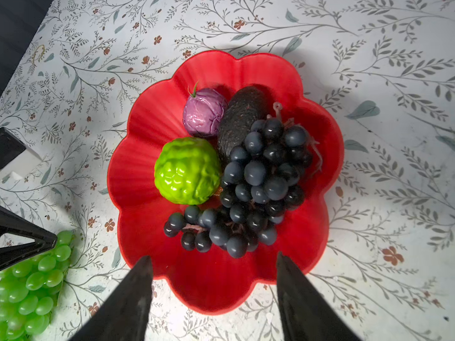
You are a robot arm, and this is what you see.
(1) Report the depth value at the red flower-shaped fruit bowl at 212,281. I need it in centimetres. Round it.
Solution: 20
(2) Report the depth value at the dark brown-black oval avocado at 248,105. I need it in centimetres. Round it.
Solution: 22
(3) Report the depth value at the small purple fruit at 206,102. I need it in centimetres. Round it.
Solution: 24
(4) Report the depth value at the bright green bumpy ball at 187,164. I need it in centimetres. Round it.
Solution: 21
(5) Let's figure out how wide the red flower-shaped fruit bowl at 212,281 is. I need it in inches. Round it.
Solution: 9
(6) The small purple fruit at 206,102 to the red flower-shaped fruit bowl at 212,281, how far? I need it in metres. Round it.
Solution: 0.17
